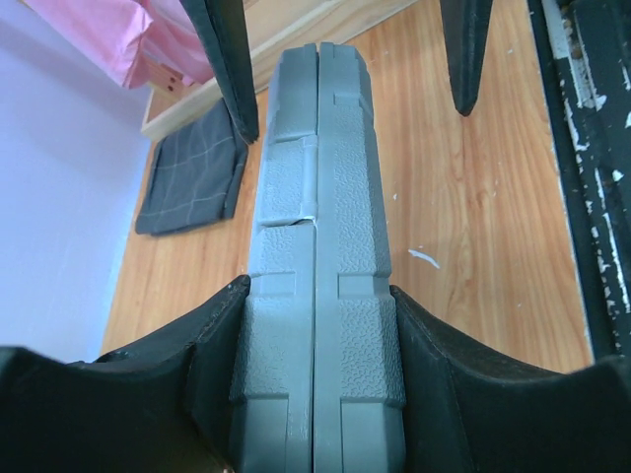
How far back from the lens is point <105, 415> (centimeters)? 5.3 centimeters.
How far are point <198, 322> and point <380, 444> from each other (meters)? 0.053 meters.
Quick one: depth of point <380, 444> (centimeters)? 9.1 centimeters.
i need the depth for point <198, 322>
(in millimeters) 97 millimeters.
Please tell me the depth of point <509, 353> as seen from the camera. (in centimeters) 27.0 centimeters.
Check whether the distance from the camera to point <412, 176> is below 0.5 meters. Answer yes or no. Yes.
